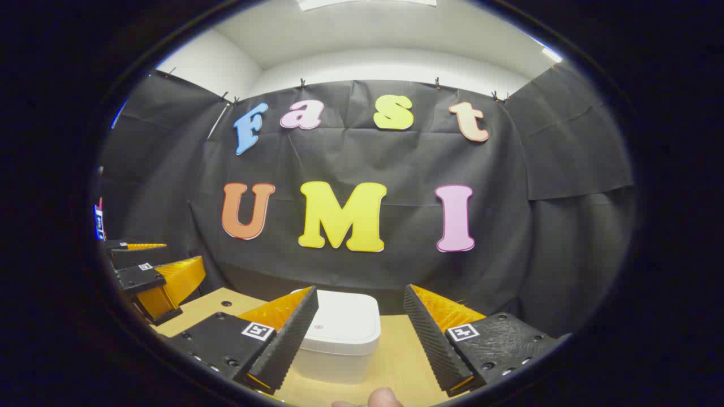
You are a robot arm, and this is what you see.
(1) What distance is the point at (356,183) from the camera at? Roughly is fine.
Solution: Somewhere near 717 millimeters.
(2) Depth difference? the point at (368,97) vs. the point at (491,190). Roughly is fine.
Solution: The point at (368,97) sits 141 millimeters further back.
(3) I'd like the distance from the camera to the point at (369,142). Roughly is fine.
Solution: I'd estimate 739 millimeters.
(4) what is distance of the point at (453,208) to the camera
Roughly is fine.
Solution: Roughly 645 millimeters from the viewpoint.
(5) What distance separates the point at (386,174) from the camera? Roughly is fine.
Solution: It's 718 millimeters away.
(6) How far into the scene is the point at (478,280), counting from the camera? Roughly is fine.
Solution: Around 619 millimeters.
